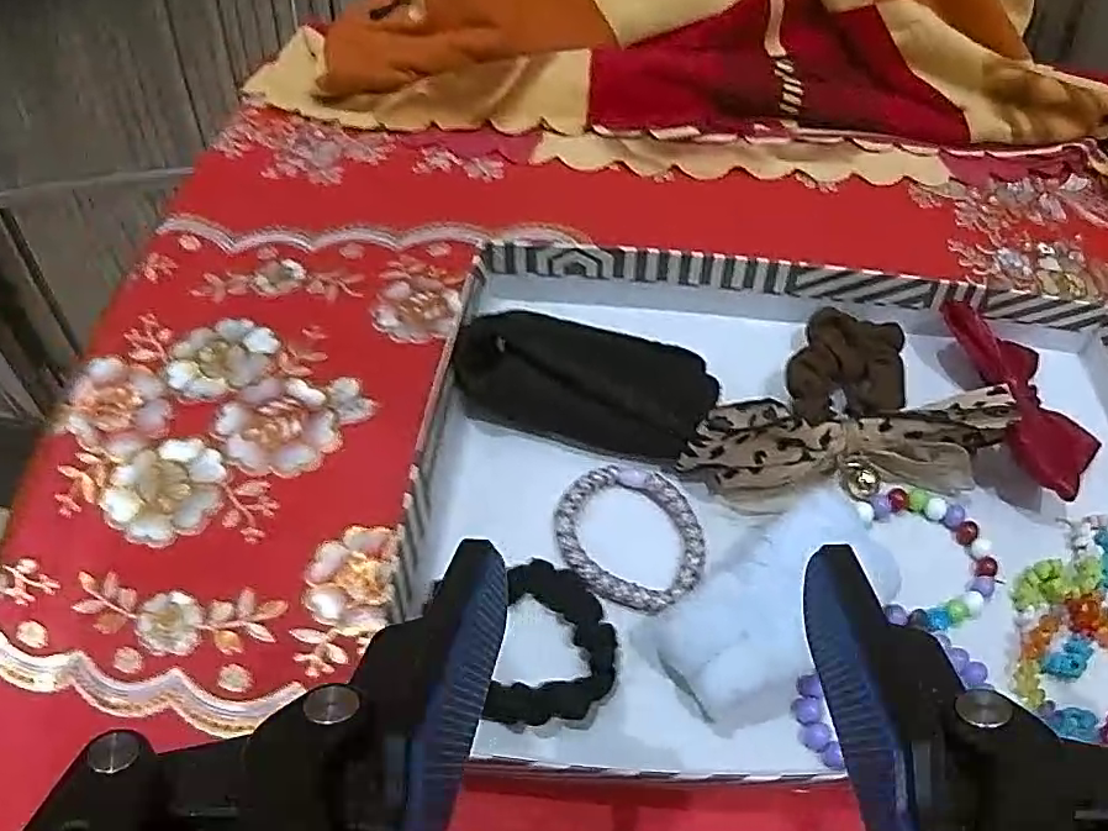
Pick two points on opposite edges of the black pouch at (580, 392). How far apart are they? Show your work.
True span ≈ 4.8 cm
Edges: (568, 441), (597, 328)
Apparent span = √((597 - 568)² + (441 - 328)²) = 117 px
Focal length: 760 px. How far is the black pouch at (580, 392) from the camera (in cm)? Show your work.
Distance = focal length × true span / apparent span = 760 × 4.8 / 117 = 31.2 cm
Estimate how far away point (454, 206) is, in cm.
42.4
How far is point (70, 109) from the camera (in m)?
0.715
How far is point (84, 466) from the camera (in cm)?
27.8
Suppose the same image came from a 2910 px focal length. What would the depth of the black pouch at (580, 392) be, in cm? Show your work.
Distance = focal length × true span / apparent span = 2910 × 4.8 / 117 = 119.4 cm
